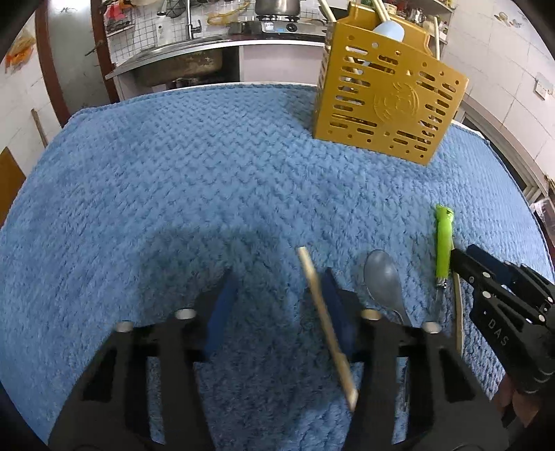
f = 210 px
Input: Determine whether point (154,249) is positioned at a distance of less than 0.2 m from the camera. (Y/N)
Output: Y
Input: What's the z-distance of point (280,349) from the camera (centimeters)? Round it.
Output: 11 cm
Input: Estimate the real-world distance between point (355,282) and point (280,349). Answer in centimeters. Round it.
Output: 6 cm
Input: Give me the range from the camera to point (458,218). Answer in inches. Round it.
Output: 7 in
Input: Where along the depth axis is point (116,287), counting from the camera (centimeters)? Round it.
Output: 11 cm
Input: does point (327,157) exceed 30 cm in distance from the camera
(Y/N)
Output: N
